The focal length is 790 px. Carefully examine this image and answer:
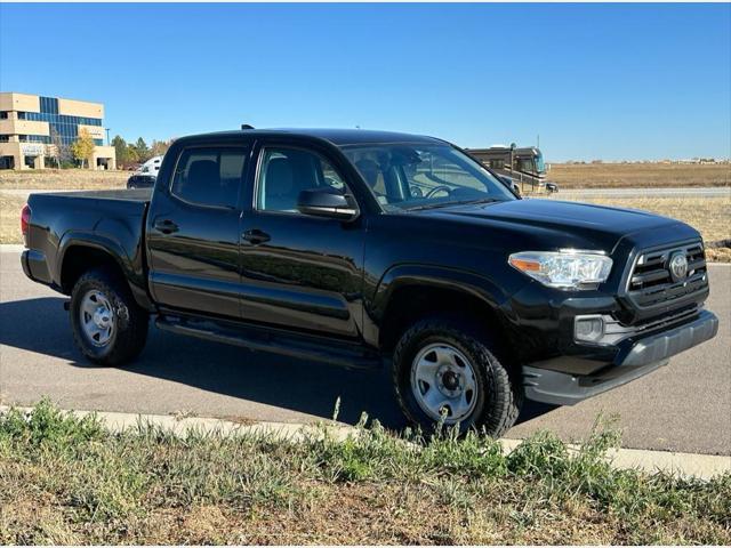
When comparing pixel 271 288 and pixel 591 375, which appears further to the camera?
pixel 271 288

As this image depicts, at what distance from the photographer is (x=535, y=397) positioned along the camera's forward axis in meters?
4.57

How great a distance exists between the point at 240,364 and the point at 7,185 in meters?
51.0

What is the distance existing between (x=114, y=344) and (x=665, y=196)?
32443 mm

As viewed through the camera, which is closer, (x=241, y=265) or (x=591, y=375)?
(x=591, y=375)

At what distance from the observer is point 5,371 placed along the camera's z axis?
22.2 feet

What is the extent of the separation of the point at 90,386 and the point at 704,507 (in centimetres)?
461

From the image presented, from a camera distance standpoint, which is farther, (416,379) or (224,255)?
(224,255)

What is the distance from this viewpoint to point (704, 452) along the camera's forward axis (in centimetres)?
466

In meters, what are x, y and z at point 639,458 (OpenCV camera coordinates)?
(1.58, 1.06, 4.55)

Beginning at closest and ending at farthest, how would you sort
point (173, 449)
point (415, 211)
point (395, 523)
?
point (395, 523) < point (173, 449) < point (415, 211)

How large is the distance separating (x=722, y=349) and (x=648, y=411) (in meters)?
2.03

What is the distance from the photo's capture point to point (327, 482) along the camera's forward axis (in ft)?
12.8

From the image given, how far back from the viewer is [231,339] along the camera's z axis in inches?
233

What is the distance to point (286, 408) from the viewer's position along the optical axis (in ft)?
18.6

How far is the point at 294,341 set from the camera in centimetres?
563

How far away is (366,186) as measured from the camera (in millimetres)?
5301

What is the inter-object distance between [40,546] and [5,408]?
275cm

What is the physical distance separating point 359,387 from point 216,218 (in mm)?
1720

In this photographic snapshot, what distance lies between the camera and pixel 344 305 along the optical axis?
207 inches

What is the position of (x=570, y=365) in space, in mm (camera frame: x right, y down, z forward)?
(1168, 524, 4488)

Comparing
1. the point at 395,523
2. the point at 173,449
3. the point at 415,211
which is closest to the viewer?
the point at 395,523

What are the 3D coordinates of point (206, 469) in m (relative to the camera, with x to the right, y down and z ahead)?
(-0.80, 0.98, 3.94)
